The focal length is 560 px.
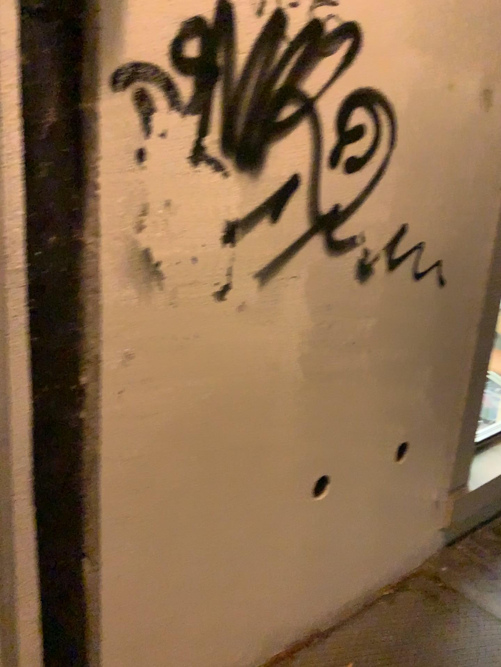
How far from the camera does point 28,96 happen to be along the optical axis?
842 millimetres

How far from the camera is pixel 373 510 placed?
69.9 inches

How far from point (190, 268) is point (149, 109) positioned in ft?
0.97

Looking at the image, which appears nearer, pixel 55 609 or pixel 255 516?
pixel 55 609

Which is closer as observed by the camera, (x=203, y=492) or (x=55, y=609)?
(x=55, y=609)

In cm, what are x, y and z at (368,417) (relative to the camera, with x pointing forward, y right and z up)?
(162, 35, -26)

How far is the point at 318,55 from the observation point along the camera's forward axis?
3.81 ft

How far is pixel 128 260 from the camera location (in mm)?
1005

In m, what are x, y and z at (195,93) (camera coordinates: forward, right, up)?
(1.03, -0.10, 0.43)

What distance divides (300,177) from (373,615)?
1421mm

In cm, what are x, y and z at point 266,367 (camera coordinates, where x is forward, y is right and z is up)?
(129, 4, -10)

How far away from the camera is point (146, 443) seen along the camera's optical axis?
112cm

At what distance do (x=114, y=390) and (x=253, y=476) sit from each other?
1.54 ft

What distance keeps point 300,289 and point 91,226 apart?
52 centimetres

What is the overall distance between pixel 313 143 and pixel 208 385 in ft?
1.88

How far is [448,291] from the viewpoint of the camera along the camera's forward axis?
69.0 inches

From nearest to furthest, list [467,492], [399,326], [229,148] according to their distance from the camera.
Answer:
[229,148] → [399,326] → [467,492]

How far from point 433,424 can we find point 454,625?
640 millimetres

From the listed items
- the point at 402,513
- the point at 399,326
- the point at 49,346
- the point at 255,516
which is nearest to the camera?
the point at 49,346

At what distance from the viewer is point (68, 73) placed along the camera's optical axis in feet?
2.90

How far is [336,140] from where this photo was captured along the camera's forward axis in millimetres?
1259

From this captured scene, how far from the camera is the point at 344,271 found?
4.55ft
